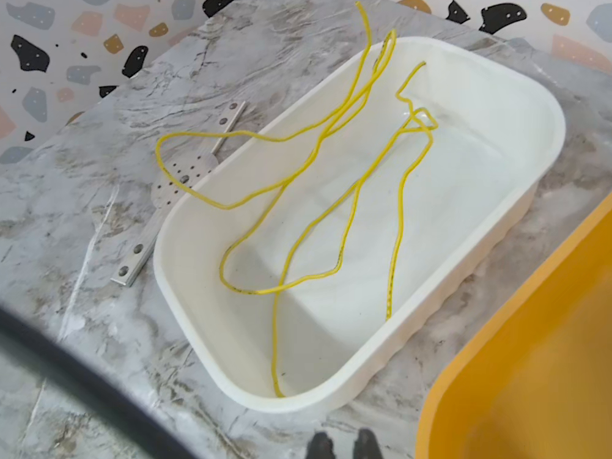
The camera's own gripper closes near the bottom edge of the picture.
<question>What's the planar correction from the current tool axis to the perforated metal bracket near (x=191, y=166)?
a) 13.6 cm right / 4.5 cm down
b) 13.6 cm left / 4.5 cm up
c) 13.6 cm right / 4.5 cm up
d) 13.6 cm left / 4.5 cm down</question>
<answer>d</answer>
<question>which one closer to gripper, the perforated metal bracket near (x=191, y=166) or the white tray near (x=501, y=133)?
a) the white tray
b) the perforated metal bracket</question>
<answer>a</answer>
